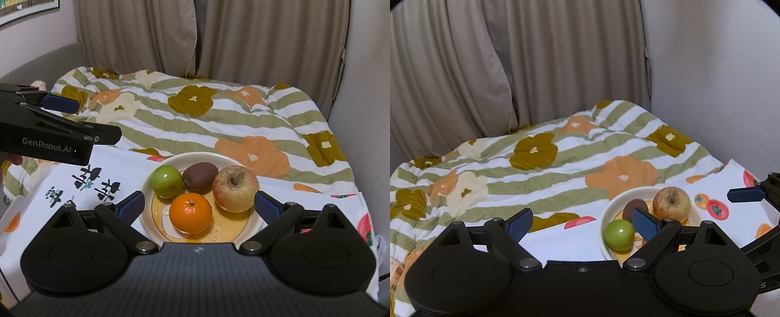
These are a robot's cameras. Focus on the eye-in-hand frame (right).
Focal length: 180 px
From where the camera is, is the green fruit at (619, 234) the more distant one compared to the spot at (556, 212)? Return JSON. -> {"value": false}
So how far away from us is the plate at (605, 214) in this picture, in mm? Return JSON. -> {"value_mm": 324}
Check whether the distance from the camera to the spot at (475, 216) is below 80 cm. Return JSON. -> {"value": true}
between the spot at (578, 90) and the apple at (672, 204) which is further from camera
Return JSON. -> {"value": "spot at (578, 90)"}
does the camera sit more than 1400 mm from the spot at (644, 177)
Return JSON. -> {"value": false}
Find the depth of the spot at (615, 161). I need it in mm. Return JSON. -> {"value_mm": 766}
